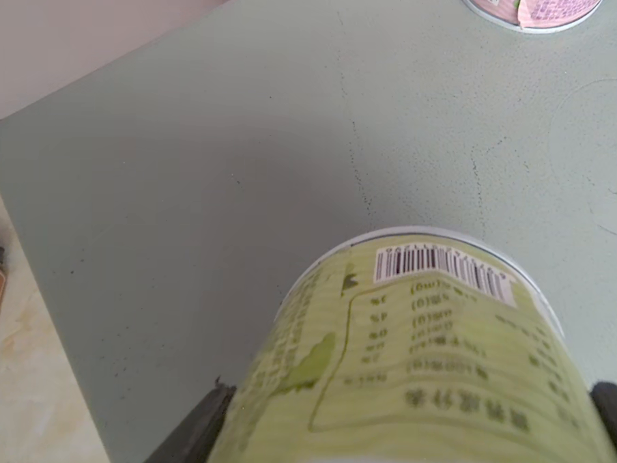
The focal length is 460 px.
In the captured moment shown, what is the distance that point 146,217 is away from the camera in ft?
0.541

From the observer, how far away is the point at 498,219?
147 millimetres

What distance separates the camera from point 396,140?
159 mm

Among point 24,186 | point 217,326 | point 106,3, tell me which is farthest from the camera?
point 106,3

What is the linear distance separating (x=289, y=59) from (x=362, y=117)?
36 mm

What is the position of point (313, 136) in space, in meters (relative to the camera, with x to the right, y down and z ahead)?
(0.003, -0.032, 0.163)

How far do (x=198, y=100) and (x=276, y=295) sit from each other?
72mm

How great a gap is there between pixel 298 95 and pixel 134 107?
5.8 centimetres

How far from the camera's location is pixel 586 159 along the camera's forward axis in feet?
0.482

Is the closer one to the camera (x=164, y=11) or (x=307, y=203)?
(x=307, y=203)

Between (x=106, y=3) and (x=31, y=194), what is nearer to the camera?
(x=31, y=194)

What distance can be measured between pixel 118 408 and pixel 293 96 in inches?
4.07

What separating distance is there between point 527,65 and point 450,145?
0.046 metres

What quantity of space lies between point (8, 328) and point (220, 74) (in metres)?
0.466

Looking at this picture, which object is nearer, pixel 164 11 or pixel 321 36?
pixel 321 36

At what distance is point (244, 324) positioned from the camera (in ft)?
0.499

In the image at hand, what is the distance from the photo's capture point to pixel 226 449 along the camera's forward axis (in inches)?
2.86

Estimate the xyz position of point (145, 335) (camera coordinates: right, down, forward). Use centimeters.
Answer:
(-4.6, 2.7, 15.6)

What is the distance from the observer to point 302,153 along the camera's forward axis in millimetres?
162

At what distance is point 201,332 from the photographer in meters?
0.154

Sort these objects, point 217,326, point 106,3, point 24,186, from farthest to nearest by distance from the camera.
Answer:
point 106,3
point 24,186
point 217,326

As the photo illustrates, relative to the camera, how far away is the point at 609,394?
83 mm

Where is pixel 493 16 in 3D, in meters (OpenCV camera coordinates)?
(0.072, -0.079, 0.161)
